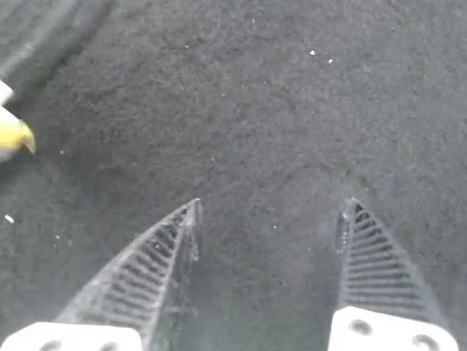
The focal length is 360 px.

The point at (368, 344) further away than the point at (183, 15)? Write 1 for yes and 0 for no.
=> 0
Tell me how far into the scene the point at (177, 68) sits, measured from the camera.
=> It's about 14.9 centimetres away.
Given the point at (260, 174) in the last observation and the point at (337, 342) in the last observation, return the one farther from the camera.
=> It would be the point at (260, 174) in the last observation.
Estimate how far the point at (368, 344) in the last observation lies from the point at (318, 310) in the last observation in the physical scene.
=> It's about 7.1 centimetres.
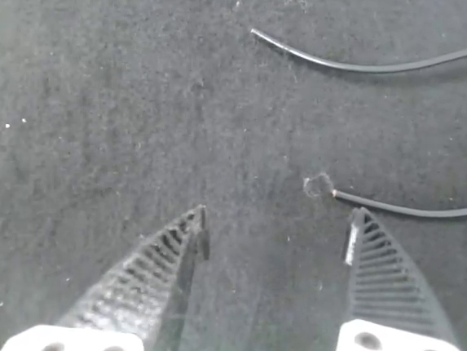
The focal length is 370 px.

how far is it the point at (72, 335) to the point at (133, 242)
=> Close to 8.3 centimetres.
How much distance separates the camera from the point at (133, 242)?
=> 15.9 centimetres or so.
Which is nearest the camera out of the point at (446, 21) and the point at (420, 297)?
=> The point at (420, 297) is nearer the lens.
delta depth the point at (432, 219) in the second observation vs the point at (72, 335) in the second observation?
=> The gap is 6.7 centimetres.
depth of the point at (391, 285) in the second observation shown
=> The point at (391, 285) in the second observation shown sits about 9.3 centimetres away.
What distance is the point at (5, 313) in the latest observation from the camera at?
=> Somewhere near 16.3 centimetres.
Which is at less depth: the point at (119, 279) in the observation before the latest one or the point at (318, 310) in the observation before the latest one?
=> the point at (119, 279) in the observation before the latest one
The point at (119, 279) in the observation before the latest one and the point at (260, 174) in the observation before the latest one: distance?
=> Just about 7.6 centimetres.
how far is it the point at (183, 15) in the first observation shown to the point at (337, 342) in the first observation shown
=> About 13.3 centimetres.
